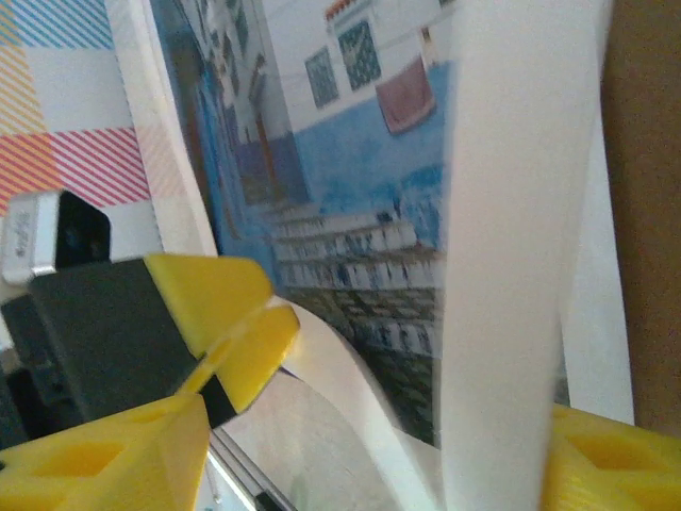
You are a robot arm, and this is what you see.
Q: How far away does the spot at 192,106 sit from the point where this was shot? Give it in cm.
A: 28.6
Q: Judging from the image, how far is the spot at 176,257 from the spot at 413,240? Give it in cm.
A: 7.9
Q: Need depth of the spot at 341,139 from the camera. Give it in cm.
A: 16.6
